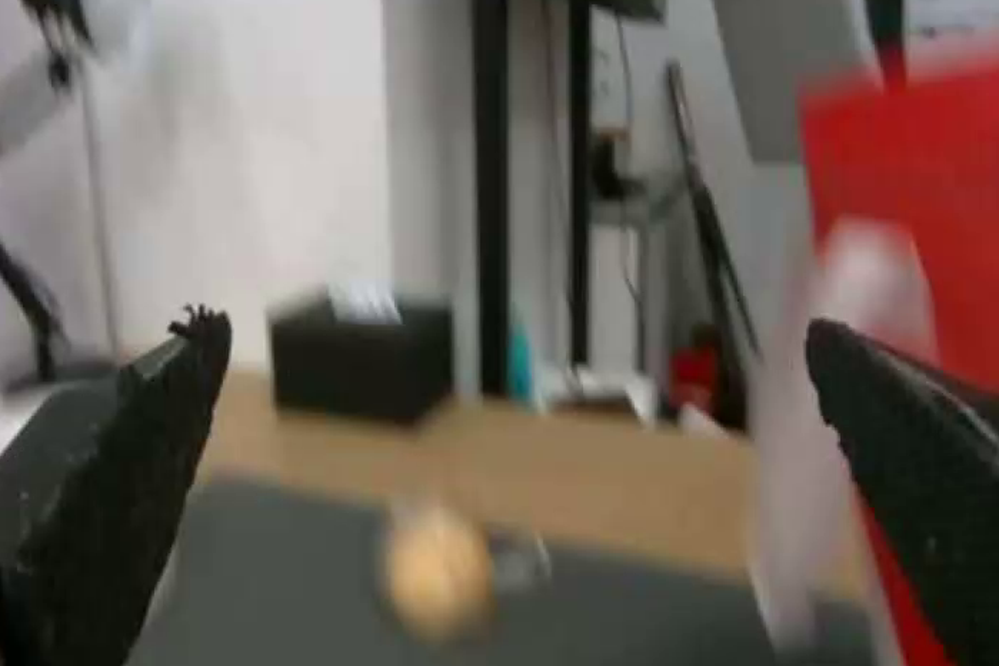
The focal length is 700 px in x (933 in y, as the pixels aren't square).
Prompt: I'm curious how long the black tissue box is. Tell me briefly.
Response: Maybe 22.3 centimetres.

